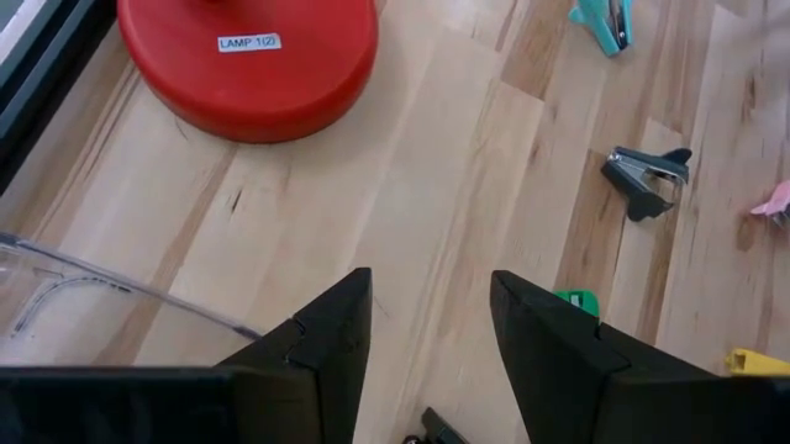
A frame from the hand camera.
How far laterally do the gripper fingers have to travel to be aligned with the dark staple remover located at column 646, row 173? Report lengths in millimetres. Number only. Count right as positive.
171
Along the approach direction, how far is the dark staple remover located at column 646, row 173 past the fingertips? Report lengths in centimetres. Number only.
19.0
